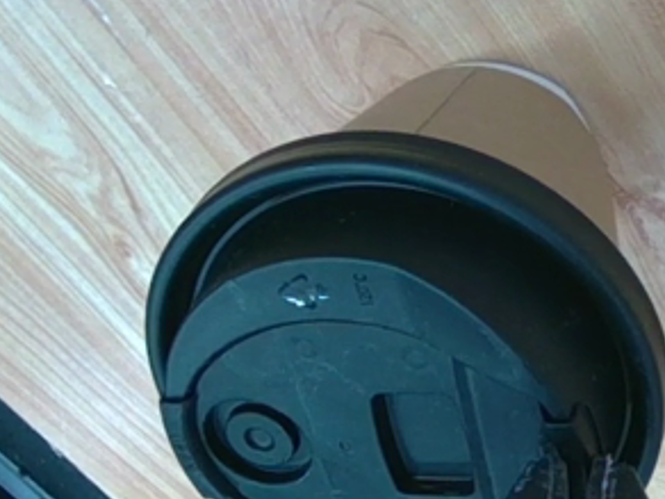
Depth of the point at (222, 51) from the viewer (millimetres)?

262

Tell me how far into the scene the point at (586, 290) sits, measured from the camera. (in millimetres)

147

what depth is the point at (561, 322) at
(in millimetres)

144

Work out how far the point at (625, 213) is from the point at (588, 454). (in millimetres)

119

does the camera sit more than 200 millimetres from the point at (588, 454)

No.

